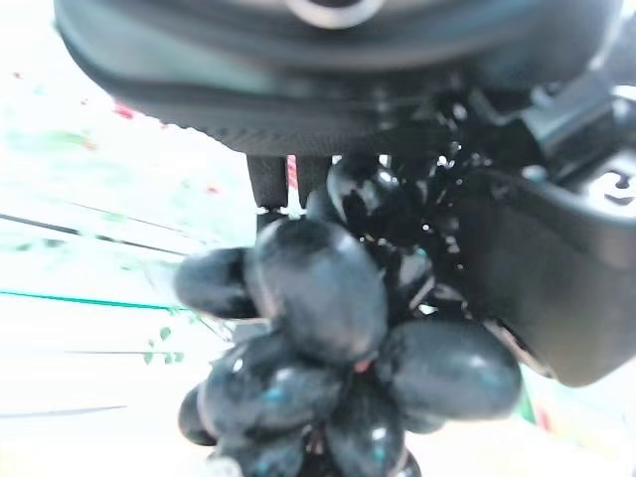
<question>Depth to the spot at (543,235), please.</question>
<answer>about 0.062m</answer>
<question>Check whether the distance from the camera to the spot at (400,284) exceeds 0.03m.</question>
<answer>yes</answer>
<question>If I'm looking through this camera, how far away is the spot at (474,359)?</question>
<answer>about 0.065m</answer>
